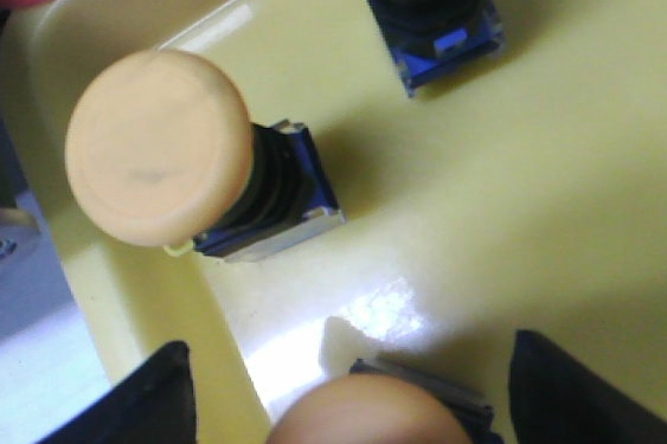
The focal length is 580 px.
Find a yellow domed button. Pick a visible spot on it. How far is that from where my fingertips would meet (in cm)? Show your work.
Where the fingertips would meet: pixel (361, 382), depth ≈ 11.7 cm
Yellow domed button: pixel (159, 135), depth ≈ 11.0 cm
Forward = object depth - fingertip depth = 11.0 - 11.7 = -0.7 cm
Right of the fingertips ≈ -3.8 cm
Down from the fingertips ≈ -4.8 cm
Total distance = sqrt(forward^2 + right^2 + down^2) = sqrt((-0.7)^2 + (-3.8)^2 + (-4.8)^2) = 6.2 cm
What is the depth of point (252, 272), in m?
0.18
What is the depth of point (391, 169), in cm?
18.0
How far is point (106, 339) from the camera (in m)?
0.16
